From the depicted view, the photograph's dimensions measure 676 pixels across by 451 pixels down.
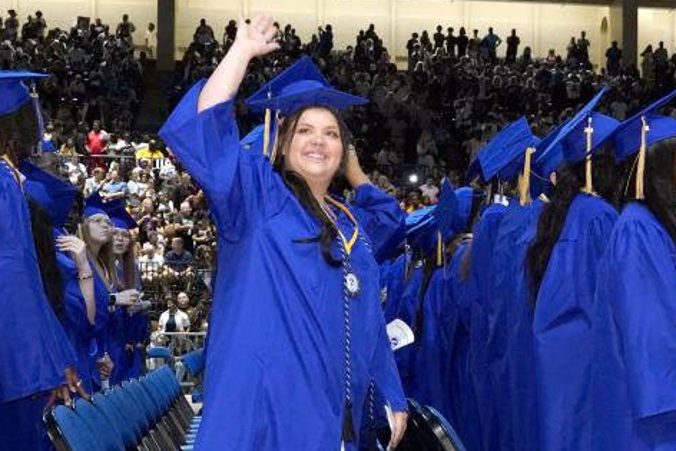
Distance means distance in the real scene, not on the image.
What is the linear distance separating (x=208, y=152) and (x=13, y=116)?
179 centimetres

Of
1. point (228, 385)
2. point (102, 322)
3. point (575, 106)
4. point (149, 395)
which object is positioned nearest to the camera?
point (228, 385)

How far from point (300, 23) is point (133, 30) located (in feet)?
12.6

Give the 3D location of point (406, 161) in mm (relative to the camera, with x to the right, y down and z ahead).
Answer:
(1184, -1118, 23930)

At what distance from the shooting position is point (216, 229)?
3.94m

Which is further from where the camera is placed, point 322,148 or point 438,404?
point 438,404

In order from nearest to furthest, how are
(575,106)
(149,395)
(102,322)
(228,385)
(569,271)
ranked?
(228,385)
(569,271)
(149,395)
(102,322)
(575,106)

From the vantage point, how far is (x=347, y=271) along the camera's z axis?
12.6 ft

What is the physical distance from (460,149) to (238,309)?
2046 cm

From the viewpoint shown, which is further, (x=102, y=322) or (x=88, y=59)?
(x=88, y=59)

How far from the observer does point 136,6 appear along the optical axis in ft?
105

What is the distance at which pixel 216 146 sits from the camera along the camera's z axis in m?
3.68

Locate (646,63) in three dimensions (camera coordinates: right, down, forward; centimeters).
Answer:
(672, -354, 2969)

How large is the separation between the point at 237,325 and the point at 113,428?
1278mm

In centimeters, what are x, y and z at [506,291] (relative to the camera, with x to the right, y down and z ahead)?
(66, 26, 533)

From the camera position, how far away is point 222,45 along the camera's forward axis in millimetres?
29107

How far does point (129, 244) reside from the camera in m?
7.90

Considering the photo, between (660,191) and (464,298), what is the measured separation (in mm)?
2361

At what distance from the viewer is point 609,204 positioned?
4.46 metres

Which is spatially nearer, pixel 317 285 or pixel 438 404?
pixel 317 285

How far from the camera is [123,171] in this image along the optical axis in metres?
20.4

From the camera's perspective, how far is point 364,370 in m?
3.88

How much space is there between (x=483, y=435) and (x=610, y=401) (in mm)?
1985
